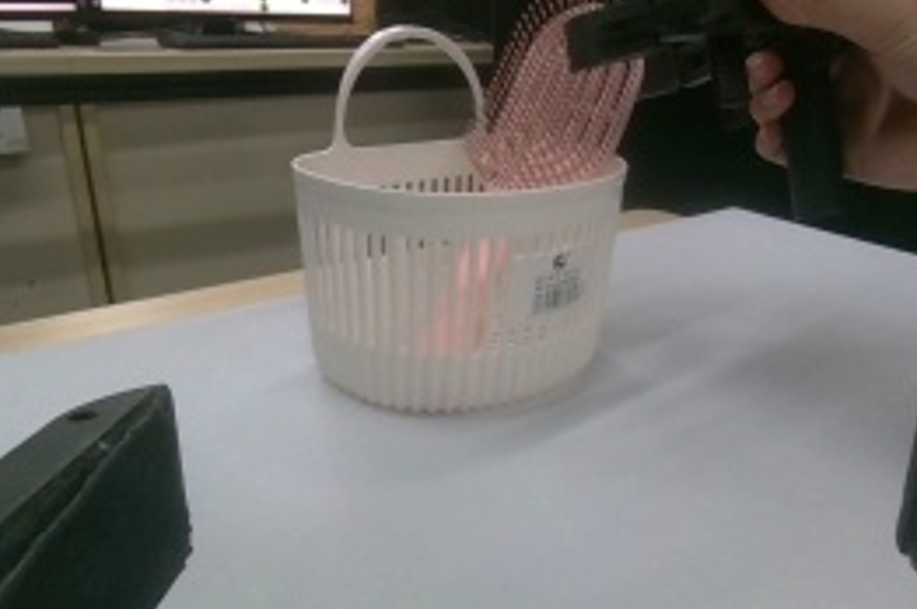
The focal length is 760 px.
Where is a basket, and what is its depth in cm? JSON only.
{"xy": [456, 271], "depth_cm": 30.5}
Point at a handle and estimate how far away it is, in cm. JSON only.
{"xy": [400, 33], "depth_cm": 35.2}
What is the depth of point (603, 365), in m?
0.391
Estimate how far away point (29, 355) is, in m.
0.374
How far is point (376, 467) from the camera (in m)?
0.301
